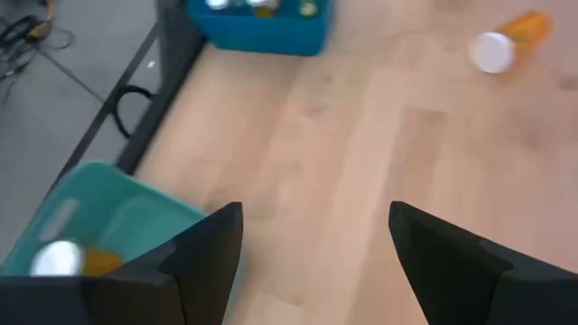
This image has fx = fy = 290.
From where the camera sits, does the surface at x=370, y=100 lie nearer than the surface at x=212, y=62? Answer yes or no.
yes
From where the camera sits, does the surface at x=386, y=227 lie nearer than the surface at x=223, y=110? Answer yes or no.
yes
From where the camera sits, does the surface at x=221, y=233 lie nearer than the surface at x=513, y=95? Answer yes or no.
yes
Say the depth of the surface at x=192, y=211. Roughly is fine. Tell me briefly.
Around 299 millimeters.
